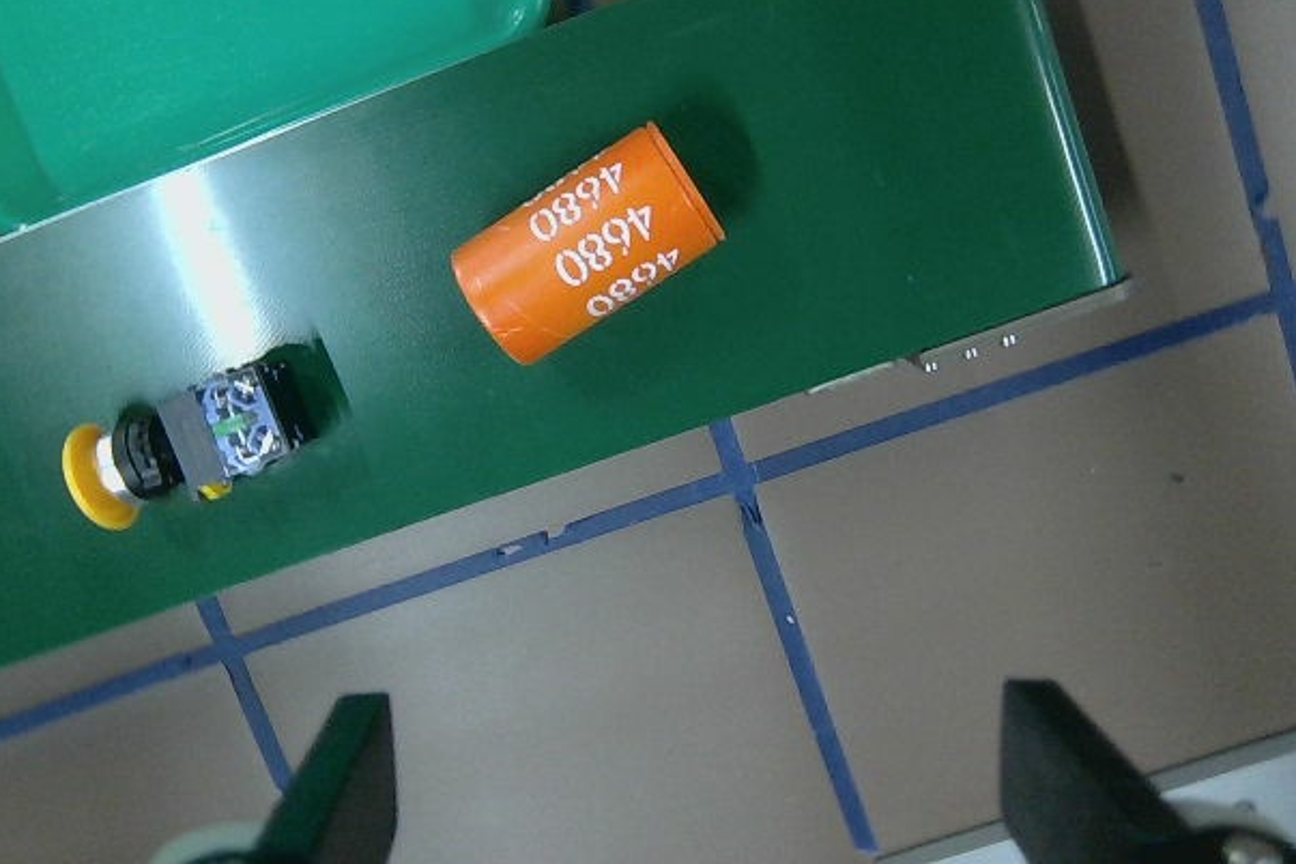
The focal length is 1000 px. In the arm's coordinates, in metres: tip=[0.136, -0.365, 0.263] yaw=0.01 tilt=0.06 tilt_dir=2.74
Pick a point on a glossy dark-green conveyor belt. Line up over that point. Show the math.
Glossy dark-green conveyor belt: at (850, 80)
Going straight down, the gripper lands at: (680, 426)
Offset right in the picture ~ 0.060 m
Offset up in the picture ~ 0.130 m
Picture right, in the arm's axes = (cos(yaw), sin(yaw)) = (cos(0.01), sin(0.01)) = (1.000, 0.010)
Picture up, in the arm's axes = (-sin(yaw), cos(yaw)) = (-0.010, 1.000)
Move = offset right * picture right + offset up * picture up = 0.060 * (1.000, 0.010) + 0.130 * (-0.010, 1.000) = (0.059, 0.131) m
Target = tip + move = (0.136, -0.365) + (0.059, 0.131) = (0.195, -0.234) m
Distance to move = sqrt(0.059**2 + 0.131**2) = 0.144 m
Lined up before moving (within 0.02 m)? 0.144 >= 0.02, so no
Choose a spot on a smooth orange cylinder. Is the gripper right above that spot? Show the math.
Smooth orange cylinder: at (624, 220)
Going straight down, the gripper lands at: (680, 426)
Offset right in the picture ~ -0.016 m
Offset up in the picture ~ 0.084 m
Picture right, in the arm's axes = (cos(yaw), sin(yaw)) = (cos(0.01), sin(0.01)) = (1.000, 0.010)
Picture up, in the arm's axes = (-sin(yaw), cos(yaw)) = (-0.010, 1.000)
Move = offset right * picture right + offset up * picture up = -0.016 * (1.000, 0.010) + 0.084 * (-0.010, 1.000) = (-0.017, 0.084) m
Target = tip + move = (0.136, -0.365) + (-0.017, 0.084) = (0.119, -0.281) m
Distance to move = sqrt((-0.017)**2 + 0.084**2) = 0.086 m
Lined up (within 0.02 m)? 0.086 >= 0.02, so no
